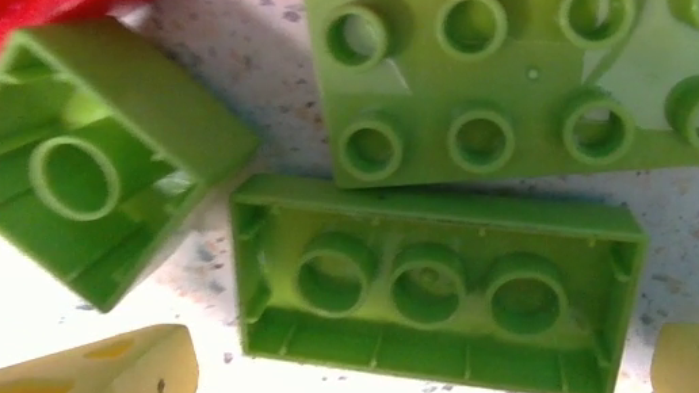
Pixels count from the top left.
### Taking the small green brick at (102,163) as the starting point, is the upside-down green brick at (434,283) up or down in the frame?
down

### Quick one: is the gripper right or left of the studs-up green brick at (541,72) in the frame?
left

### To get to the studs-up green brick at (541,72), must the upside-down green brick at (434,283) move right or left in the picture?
right

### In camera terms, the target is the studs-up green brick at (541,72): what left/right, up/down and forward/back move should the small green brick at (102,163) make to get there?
6 cm to the right; 1 cm up; 0 cm back

